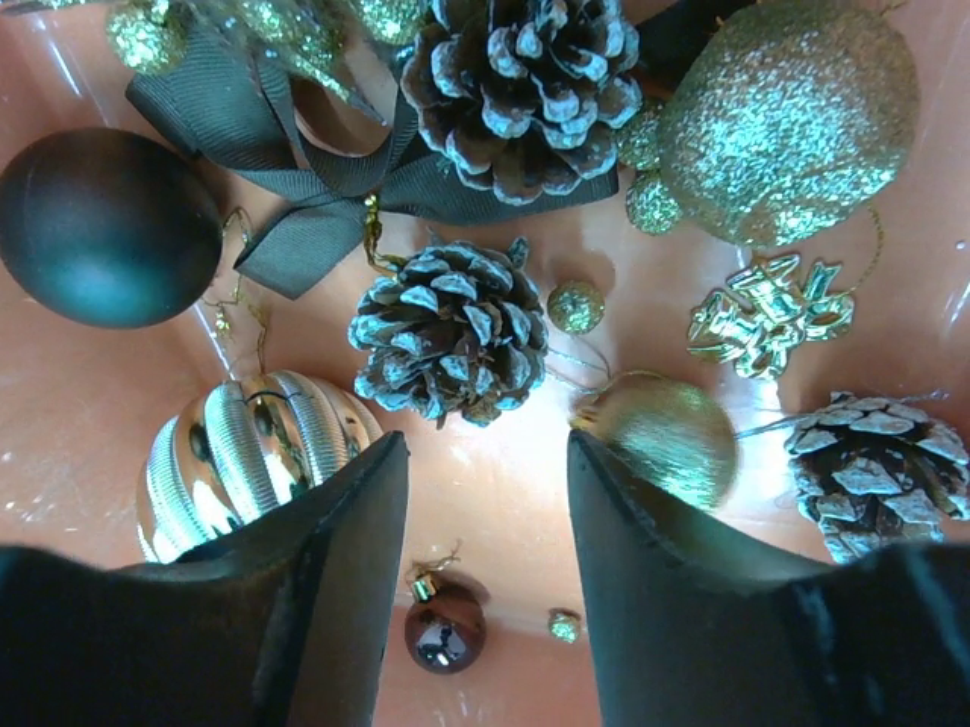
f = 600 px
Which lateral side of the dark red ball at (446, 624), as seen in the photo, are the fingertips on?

right

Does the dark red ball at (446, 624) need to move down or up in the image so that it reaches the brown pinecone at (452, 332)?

up

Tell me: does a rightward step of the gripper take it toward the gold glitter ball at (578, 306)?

yes

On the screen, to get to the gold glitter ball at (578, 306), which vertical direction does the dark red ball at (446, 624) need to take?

up

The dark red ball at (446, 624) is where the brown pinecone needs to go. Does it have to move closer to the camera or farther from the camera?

farther

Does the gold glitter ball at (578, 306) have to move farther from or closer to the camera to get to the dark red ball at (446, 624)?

farther

